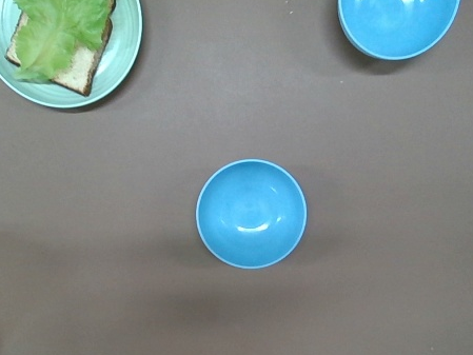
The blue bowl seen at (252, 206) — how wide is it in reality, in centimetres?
13.4 cm
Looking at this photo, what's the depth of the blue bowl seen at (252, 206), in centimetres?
53.4 cm
